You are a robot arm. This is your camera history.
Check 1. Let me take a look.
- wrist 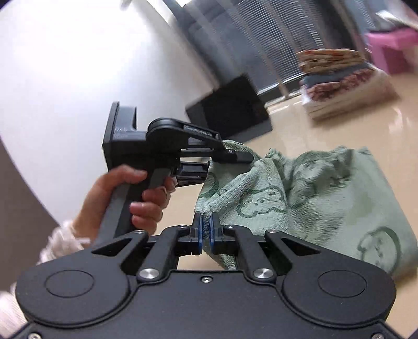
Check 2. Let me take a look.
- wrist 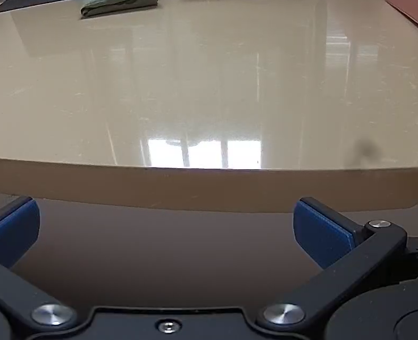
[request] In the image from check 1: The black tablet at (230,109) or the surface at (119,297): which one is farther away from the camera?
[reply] black tablet at (230,109)
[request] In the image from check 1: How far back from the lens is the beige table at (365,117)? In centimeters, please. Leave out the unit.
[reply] 30.6
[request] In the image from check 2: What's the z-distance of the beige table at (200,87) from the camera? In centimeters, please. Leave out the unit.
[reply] 38.0
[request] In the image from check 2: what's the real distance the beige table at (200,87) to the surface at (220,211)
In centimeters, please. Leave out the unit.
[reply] 13.9
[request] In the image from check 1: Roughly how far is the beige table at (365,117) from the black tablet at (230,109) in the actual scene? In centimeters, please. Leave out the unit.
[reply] 47.5
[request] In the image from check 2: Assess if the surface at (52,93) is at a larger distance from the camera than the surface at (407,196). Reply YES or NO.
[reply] YES
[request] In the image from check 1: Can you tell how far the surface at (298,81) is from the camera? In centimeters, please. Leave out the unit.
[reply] 68.3
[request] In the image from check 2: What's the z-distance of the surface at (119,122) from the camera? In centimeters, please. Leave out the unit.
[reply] 33.9
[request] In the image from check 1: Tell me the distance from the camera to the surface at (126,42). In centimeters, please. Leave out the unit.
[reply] 63.6
